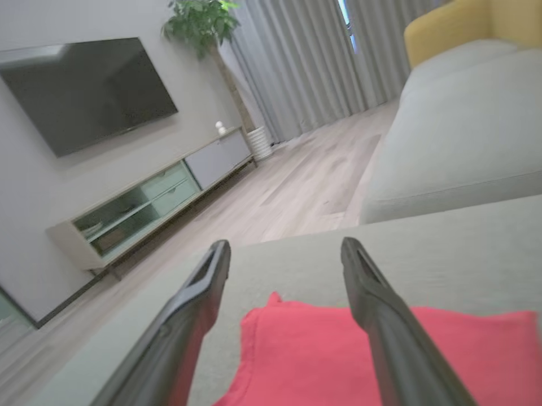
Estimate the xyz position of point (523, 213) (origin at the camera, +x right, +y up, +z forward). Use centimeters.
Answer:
(26.0, -1.0, 26.9)

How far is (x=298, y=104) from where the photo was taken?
12.521 ft

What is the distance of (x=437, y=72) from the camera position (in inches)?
55.33

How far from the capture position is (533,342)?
131 millimetres

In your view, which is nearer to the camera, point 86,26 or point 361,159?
point 361,159

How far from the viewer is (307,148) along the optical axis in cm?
294.5

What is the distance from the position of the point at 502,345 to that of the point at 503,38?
7.513 feet

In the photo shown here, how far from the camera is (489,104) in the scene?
0.623 m

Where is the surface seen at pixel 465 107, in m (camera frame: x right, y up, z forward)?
(0.475, 0.233, 0.668)

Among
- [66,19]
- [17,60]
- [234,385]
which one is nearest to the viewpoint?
[234,385]

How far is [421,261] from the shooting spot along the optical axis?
0.872 ft

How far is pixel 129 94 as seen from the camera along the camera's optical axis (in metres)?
2.438

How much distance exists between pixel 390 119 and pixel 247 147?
1498mm

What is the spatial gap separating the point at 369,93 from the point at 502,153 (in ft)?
10.636

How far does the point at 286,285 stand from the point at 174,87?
3075 mm

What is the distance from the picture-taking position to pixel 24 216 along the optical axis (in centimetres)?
177.4

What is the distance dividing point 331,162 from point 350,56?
73.48 inches

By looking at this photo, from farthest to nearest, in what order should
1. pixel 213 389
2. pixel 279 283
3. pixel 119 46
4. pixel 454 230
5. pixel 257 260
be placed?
pixel 119 46 > pixel 257 260 > pixel 279 283 > pixel 454 230 > pixel 213 389

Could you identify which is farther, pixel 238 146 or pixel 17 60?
pixel 238 146

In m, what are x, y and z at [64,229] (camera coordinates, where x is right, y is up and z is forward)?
(-1.308, -0.171, 1.775)

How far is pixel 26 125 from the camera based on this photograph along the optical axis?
188.5 centimetres

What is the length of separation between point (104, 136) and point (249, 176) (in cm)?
132.5

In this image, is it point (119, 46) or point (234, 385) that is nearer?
point (234, 385)
